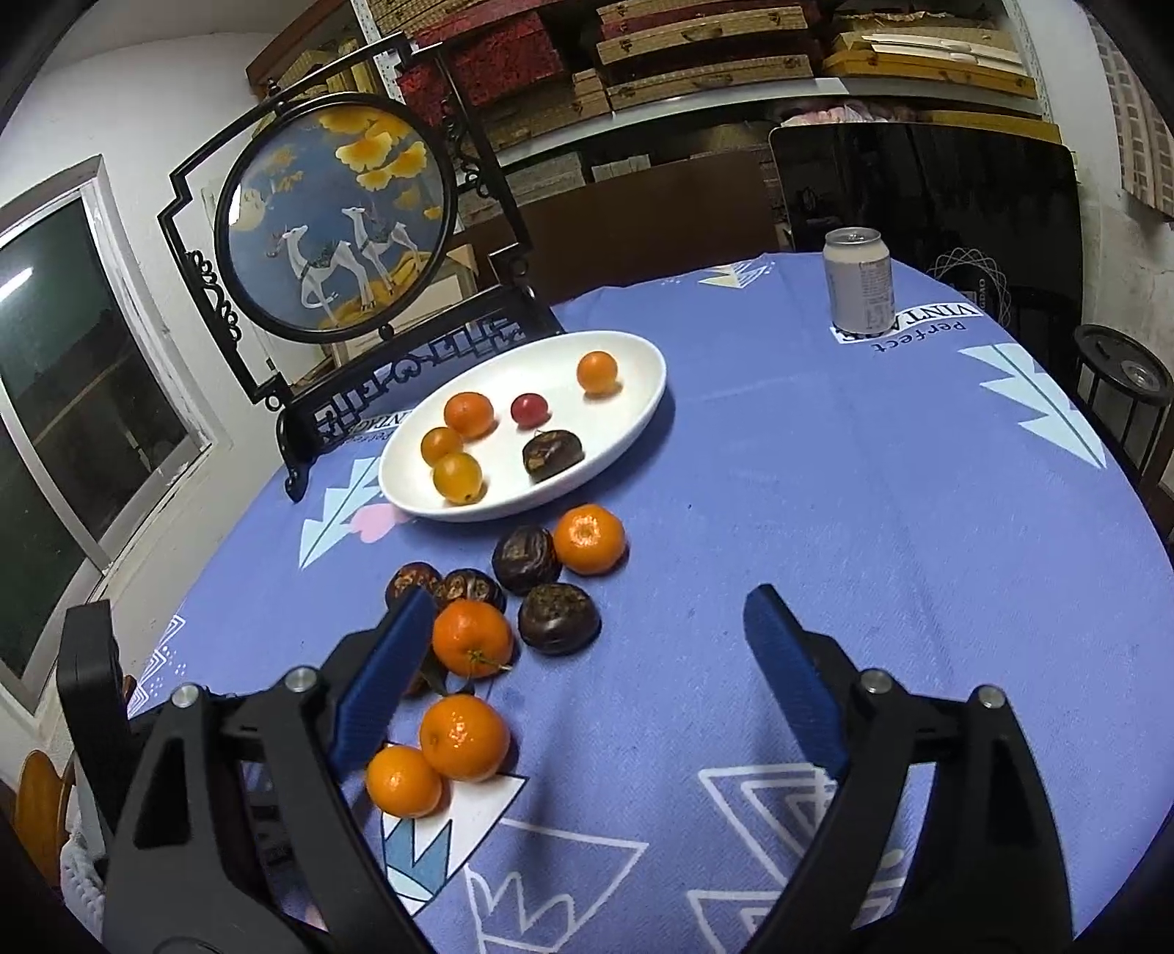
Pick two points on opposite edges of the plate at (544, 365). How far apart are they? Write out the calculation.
Real size ≈ 24.2 cm
Opposite edges: (382, 492), (665, 365)
Size in the image = sqrt((665 - 382)^2 + (492 - 365)^2) = 310 px
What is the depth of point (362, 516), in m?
0.377
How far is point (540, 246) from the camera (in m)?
1.131
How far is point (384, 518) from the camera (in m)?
0.363
